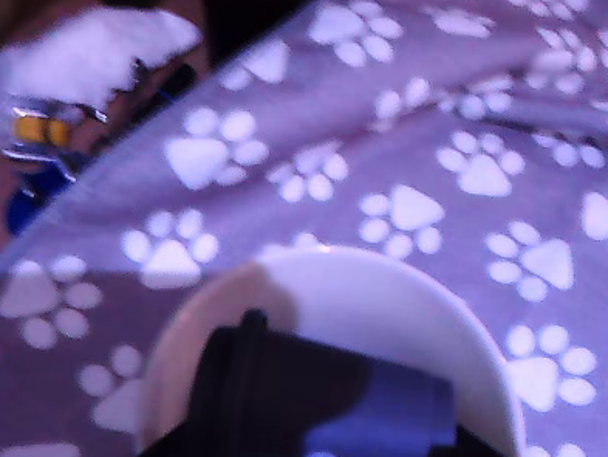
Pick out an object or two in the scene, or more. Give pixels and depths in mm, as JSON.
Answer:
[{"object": "white fluffy tag", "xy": [85, 59], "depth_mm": 277}, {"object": "dark blue coffee capsule", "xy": [364, 434], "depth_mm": 108}, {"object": "cup", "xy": [406, 296], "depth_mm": 168}]

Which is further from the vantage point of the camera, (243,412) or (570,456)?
(570,456)

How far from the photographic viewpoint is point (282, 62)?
24.8cm

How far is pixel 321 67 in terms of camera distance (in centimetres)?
24.9

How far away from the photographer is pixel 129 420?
8.60 inches

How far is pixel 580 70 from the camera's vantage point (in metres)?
0.29

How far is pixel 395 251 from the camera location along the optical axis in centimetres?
26.0

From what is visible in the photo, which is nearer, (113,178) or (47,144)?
(113,178)

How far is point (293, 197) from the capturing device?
266 millimetres

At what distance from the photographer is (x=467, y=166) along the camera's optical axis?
0.924 ft

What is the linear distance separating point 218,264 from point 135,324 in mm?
38

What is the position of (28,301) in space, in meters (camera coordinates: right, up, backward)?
(-0.090, -0.024, -0.226)

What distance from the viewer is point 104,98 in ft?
0.91

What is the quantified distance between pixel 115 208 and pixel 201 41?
0.11 meters

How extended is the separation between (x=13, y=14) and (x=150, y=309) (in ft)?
0.49

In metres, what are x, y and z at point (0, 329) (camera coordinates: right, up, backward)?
(-0.098, -0.032, -0.221)

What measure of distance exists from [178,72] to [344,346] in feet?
0.51

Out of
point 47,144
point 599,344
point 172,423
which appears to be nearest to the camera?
point 172,423
